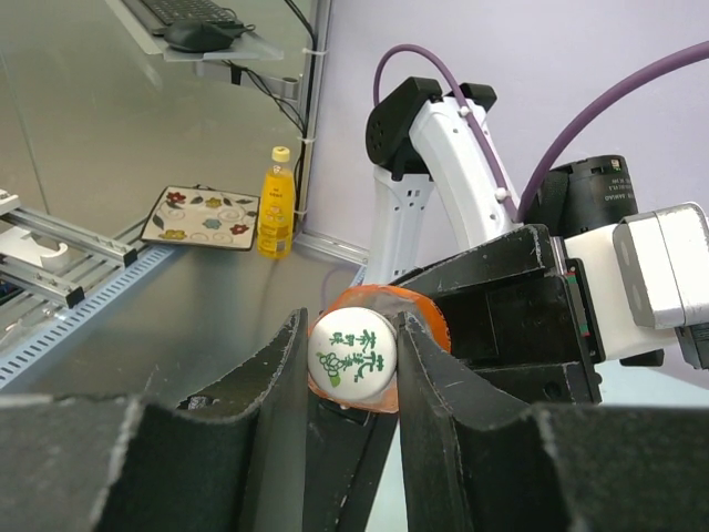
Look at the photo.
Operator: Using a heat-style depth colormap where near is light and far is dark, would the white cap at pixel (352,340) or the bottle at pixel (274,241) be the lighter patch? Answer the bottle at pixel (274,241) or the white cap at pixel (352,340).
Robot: The white cap.
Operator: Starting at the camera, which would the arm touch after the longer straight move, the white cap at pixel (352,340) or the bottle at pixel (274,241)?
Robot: The bottle.
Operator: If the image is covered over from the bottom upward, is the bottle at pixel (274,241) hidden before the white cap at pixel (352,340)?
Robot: No.
